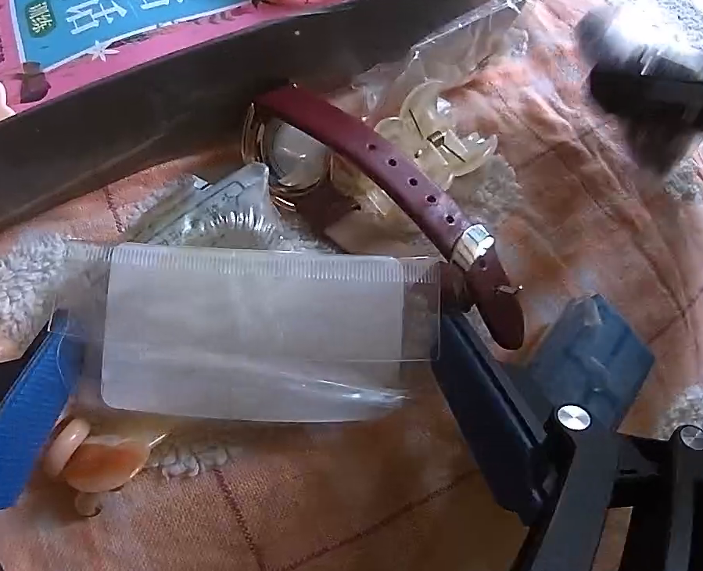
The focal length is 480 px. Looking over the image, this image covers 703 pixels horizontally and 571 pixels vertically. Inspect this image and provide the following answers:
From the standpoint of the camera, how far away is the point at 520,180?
0.16 meters

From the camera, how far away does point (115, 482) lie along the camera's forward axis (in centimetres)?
8.9

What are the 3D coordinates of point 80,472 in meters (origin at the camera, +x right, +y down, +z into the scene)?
(-0.057, 0.045, 0.091)

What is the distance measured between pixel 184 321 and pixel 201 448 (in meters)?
0.03

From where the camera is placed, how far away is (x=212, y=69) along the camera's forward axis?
0.383 feet

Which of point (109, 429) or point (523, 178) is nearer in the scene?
point (109, 429)

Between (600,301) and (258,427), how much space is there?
9.4cm

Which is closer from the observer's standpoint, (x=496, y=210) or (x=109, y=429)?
(x=109, y=429)

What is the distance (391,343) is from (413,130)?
6.6 cm

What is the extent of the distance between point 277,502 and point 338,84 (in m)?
0.13

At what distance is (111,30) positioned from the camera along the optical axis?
15.5 cm

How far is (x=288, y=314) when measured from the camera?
0.349 ft

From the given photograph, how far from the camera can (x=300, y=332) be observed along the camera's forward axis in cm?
10.7

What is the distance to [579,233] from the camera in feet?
0.51

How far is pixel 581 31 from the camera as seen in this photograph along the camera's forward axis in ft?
0.49

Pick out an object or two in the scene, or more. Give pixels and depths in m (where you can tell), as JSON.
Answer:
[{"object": "maroon-strapped watch", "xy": [381, 163], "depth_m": 0.119}, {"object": "flat clear plastic packet", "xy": [263, 328]}, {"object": "small blue case", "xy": [592, 367], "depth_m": 0.112}, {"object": "grey box", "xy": [130, 132], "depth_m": 0.119}]

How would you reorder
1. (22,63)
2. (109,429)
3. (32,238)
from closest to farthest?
(109,429)
(32,238)
(22,63)

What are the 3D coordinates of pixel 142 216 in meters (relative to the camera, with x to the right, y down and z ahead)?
(-0.060, -0.019, 0.130)
